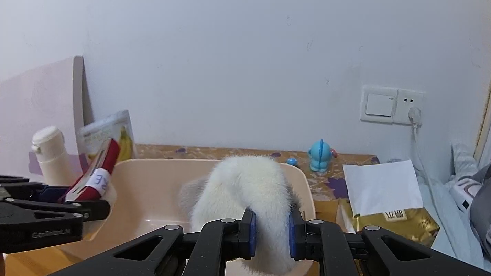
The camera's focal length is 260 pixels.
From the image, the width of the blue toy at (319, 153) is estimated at 5.2 centimetres.
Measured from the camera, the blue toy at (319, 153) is 53.4 centimetres away.
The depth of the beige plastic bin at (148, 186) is 37.8 centimetres.
